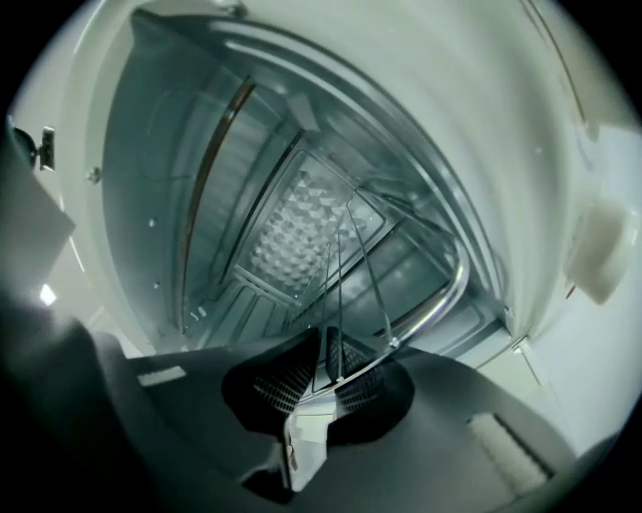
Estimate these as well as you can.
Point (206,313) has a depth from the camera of 8.6 inches.
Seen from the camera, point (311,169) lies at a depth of 8.8 inches.
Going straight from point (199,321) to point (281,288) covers 7.3 inches.
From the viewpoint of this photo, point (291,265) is 12.5 inches away.
